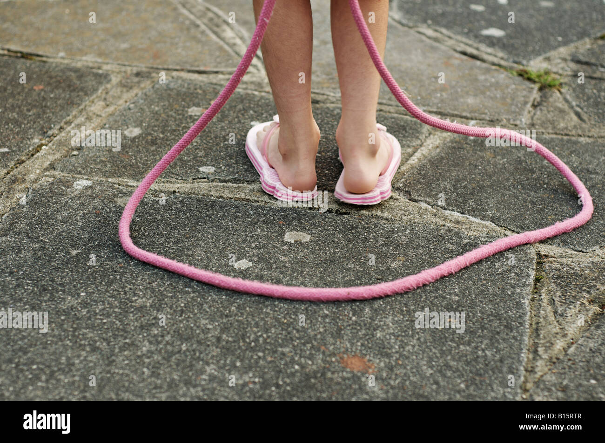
Operator: Depth of the pink striped flip flop located at x=267, y=169 from the viewer?
Robot: 1.139 m
